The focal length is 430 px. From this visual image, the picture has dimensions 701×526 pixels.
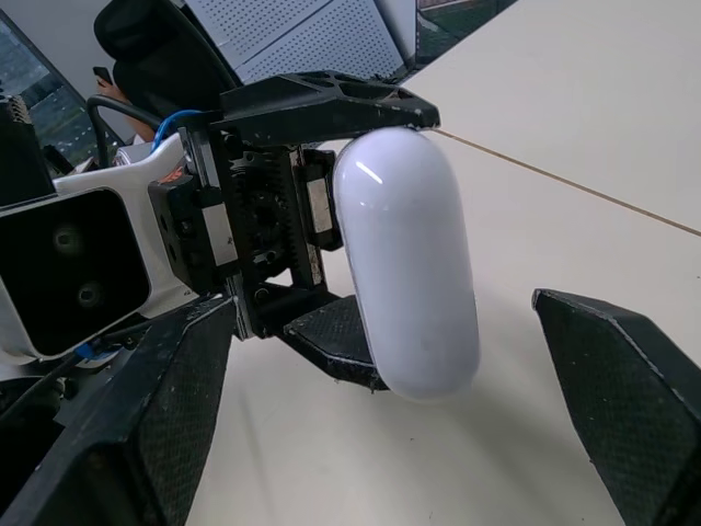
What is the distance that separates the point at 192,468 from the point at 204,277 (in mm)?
72

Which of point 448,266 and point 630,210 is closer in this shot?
point 448,266

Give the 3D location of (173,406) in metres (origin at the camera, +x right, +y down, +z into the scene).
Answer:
(-0.028, 0.022, 0.066)

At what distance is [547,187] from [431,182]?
28.5 centimetres

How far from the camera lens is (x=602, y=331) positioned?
0.07m

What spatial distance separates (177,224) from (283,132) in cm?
4.8

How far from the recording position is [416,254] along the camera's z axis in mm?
74

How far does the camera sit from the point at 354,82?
0.331 ft

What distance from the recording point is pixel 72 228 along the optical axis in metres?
0.12

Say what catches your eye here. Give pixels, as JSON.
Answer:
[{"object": "black swivel chair", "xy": [165, 67]}, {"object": "perforated white panel", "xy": [317, 34]}]

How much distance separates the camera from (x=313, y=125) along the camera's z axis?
9.4cm

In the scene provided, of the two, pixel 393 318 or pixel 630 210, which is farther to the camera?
pixel 630 210

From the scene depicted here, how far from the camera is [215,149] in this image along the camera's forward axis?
0.435ft

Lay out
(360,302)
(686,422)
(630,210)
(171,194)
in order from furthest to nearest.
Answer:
(630,210) → (171,194) → (360,302) → (686,422)

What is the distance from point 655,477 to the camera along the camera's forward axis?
6.4 cm

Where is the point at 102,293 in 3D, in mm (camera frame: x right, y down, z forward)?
(-80, 9, 134)

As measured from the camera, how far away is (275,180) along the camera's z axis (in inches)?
5.51
